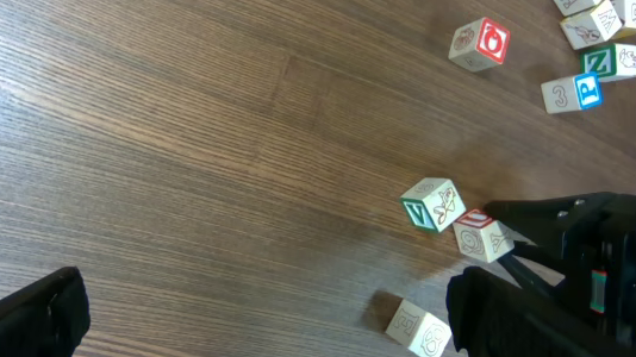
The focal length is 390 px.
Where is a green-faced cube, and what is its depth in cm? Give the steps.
Position in the image: (432, 204)
Endpoints: (409, 218), (456, 191)
Size in the image = √((456 − 409)² + (218 − 191)²) = 54 px
Real size ≈ 4.0 cm
Distance = focal length × real size / size in the image = 390 × 4.0 / 54 = 28.9 cm
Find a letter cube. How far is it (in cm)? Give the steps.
Position in the image: (573, 94)
Endpoints: (569, 78), (575, 109)
Size in the image = √((575 − 569)² + (109 − 78)²) = 32 px
Real size ≈ 2.9 cm
Distance = focal length × real size / size in the image = 390 × 2.9 / 32 = 35.3 cm
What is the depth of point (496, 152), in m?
0.342
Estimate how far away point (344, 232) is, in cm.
29.5
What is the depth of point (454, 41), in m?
0.330
